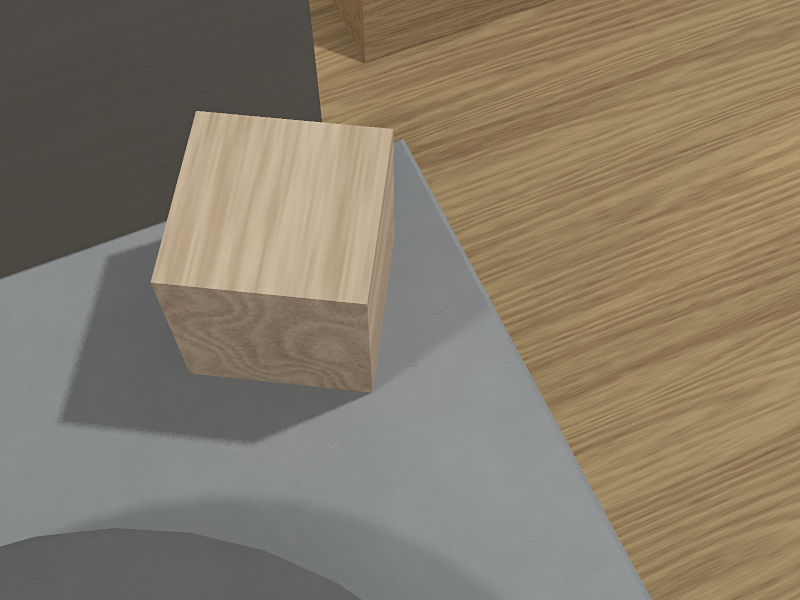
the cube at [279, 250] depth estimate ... 267 mm.
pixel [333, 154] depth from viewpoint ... 281 mm.
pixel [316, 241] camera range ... 268 mm.
